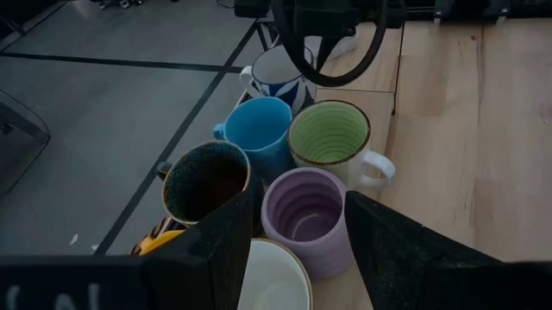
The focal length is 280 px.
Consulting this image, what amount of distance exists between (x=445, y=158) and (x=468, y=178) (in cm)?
4.1

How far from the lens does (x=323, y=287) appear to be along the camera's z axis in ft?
1.13

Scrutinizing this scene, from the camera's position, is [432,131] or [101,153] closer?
[432,131]

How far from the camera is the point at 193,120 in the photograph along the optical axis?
6.530 feet

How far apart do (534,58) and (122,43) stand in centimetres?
345.3

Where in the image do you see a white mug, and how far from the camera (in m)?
[274,277], 0.222 m

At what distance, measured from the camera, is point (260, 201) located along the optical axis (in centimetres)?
29.5

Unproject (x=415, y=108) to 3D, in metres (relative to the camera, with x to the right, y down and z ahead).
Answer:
(0.232, -0.082, 0.469)

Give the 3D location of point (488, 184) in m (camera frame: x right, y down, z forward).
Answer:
(0.282, 0.036, 0.369)

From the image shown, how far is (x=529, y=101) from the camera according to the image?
16.76 inches

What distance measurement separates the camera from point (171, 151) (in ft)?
6.09

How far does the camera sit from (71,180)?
193.4cm

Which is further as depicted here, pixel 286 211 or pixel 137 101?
pixel 137 101

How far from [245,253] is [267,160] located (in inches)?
9.28

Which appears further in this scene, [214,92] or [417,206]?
[214,92]

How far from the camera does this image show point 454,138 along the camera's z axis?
421 millimetres

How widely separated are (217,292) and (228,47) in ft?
8.54

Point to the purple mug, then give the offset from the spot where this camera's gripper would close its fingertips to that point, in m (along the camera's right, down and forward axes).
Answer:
(306, 215), offset (0.023, 0.047, 0.209)

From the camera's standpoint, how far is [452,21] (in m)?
0.57
